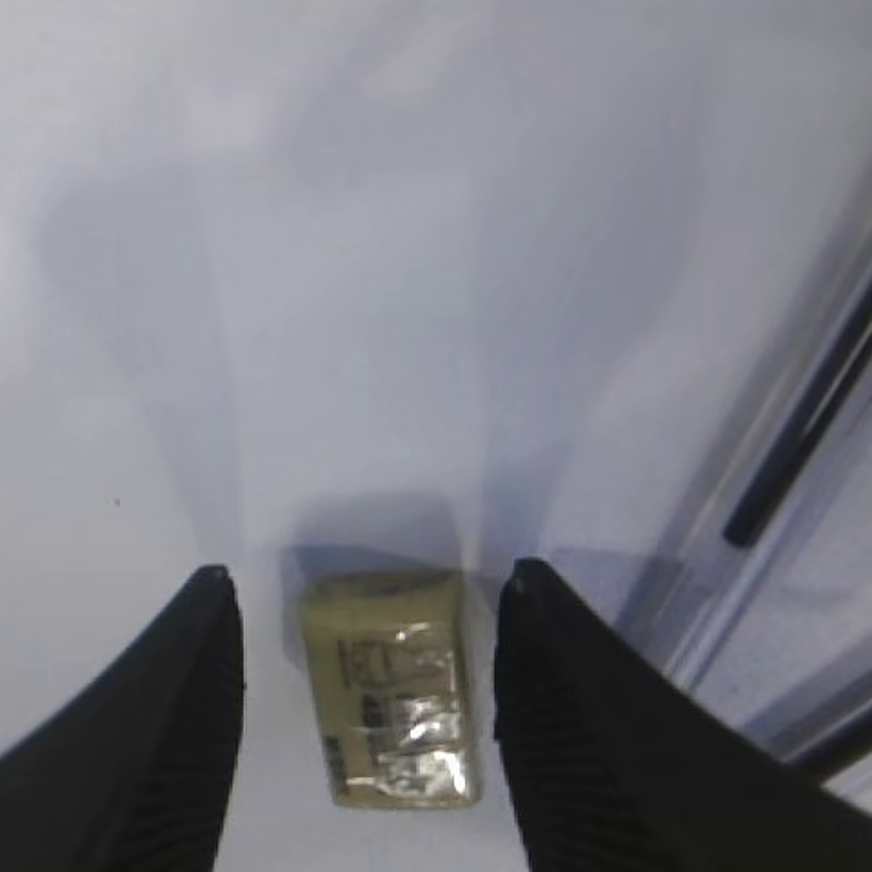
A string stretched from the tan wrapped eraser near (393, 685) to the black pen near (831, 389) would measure 6.8 cm.
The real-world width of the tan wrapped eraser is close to 2.2 cm.
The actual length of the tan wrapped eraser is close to 3.3 cm.
